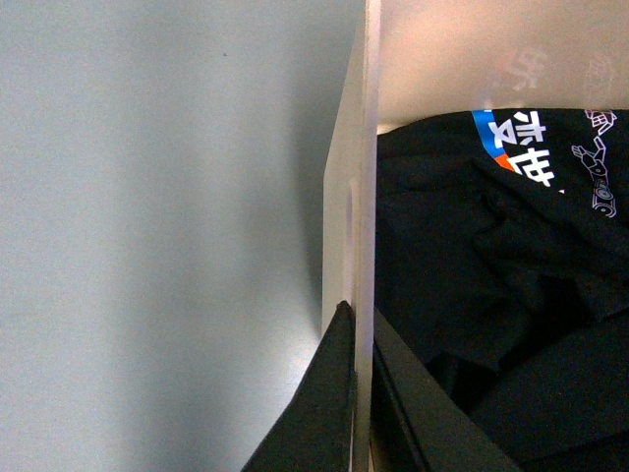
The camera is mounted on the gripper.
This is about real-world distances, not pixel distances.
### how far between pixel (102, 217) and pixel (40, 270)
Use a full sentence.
As the crow flies, pixel (102, 217) to pixel (40, 270) is 7.6 cm.

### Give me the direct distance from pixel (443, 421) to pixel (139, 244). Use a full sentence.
In the real scene, pixel (443, 421) and pixel (139, 244) are separated by 36.2 cm, point to point.

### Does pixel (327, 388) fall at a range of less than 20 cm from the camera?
yes

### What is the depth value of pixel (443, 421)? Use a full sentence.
The photo places pixel (443, 421) at a depth of 6.3 cm.

